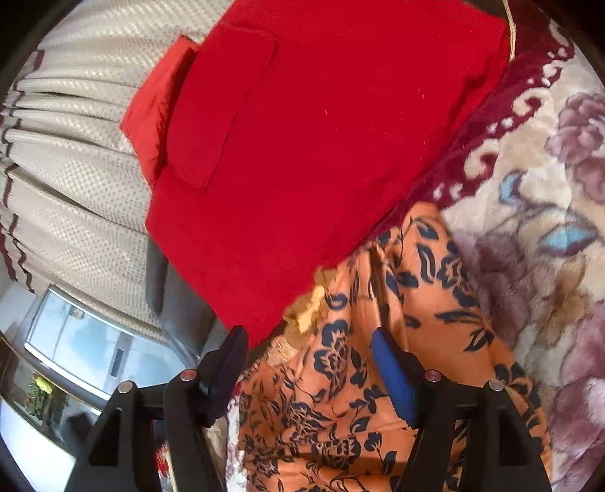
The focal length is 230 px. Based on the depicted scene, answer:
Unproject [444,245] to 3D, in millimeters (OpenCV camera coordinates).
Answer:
(110, -15, 162)

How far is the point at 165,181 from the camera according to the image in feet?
1.681

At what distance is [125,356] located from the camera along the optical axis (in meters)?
0.936

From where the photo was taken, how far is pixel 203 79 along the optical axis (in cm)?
33.1

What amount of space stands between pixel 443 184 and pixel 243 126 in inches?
13.25

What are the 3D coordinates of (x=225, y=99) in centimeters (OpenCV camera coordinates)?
(-15.3, -31.2, 33.7)

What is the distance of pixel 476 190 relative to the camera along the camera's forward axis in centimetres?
15.8

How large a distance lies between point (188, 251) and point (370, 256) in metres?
0.504

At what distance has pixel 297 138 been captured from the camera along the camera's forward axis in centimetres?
32.1

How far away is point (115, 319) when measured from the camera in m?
1.007

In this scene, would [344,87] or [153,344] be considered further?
[153,344]

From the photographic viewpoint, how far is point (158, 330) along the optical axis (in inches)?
45.13

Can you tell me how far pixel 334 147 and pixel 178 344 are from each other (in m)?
1.180

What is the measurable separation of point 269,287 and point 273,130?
0.966 ft

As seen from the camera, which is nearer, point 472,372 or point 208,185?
point 472,372

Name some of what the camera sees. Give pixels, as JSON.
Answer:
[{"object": "blanket", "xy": [548, 226]}, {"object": "window", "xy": [94, 348]}]

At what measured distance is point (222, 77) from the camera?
1.035 ft

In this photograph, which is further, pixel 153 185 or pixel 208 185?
pixel 153 185
